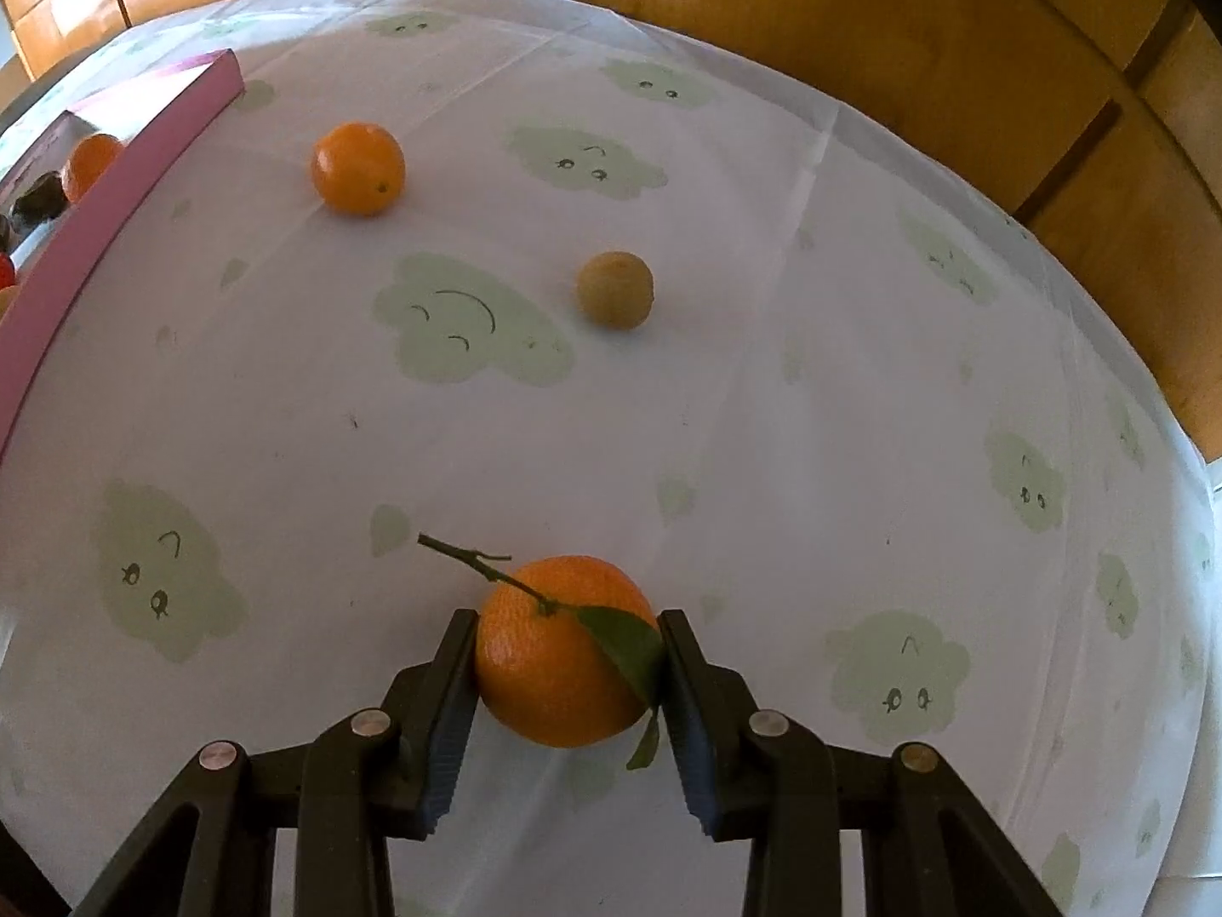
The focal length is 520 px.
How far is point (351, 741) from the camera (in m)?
0.070
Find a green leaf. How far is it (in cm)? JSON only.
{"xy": [628, 640], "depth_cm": 9.4}
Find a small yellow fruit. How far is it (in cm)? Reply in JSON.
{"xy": [613, 287], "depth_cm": 14.4}
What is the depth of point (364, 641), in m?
0.119
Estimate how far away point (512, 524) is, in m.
0.134
